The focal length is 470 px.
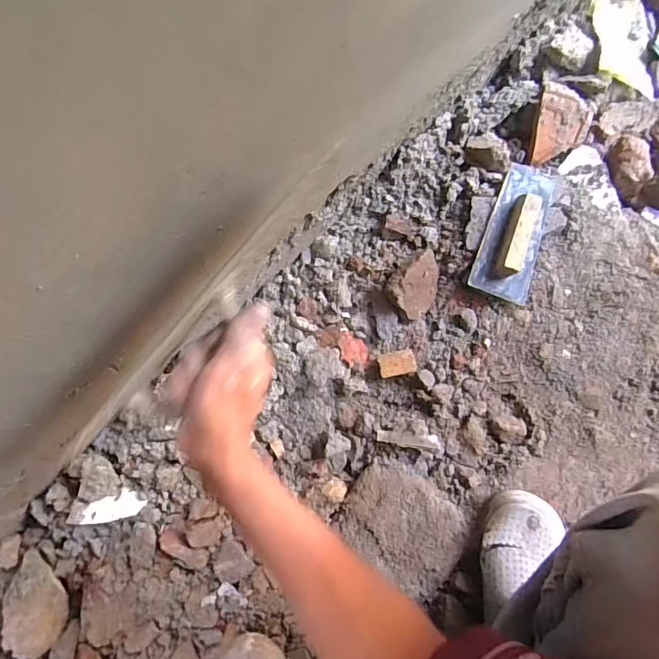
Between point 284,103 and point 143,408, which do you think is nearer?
point 284,103

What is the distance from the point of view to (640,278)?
635 millimetres

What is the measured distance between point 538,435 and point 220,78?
1.802 ft

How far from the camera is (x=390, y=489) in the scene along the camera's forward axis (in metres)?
0.584

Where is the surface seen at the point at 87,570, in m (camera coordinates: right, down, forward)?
(-0.321, 0.319, 0.625)

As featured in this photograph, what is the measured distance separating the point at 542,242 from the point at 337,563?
1.706 ft

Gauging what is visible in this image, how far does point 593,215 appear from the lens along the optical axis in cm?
66.1

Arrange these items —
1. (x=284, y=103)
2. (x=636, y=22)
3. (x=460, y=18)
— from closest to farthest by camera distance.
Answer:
1. (x=284, y=103)
2. (x=460, y=18)
3. (x=636, y=22)

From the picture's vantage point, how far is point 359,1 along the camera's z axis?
0.313 meters

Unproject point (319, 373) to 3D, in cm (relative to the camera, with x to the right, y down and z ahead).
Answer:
(-1.2, 5.7, 60.9)

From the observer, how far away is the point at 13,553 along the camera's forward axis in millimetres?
627

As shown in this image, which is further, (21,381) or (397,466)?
(397,466)

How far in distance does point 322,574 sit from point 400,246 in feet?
1.500

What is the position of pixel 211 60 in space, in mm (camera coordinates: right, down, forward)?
(-65, -149, 262)

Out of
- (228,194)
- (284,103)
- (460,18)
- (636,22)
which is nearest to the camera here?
(284,103)

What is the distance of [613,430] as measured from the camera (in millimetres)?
599

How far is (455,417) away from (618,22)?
26.29 inches

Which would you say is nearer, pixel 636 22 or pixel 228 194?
pixel 228 194

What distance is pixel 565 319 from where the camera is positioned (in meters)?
0.635

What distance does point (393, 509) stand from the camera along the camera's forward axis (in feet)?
1.908

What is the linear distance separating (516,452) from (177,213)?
49.7 centimetres

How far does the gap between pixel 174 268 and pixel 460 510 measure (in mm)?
439

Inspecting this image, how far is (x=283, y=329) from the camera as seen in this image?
62.8 cm
